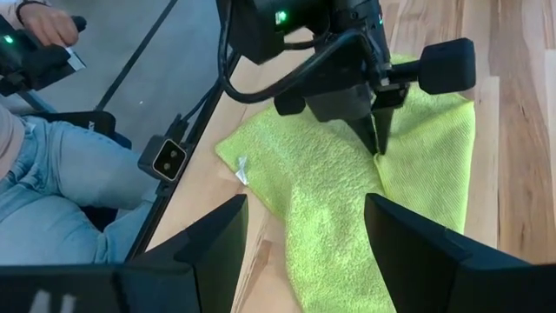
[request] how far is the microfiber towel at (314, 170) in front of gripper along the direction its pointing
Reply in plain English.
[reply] To be level with the microfiber towel at (314, 170), the gripper must still advance 21.6 centimetres.
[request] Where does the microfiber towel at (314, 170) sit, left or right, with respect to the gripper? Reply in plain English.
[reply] In the photo, the microfiber towel at (314, 170) is found to the right of the gripper.
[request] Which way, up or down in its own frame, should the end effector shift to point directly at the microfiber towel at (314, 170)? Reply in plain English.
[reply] For pointing at the microfiber towel at (314, 170), the required vertical shift in the gripper's own frame is down.
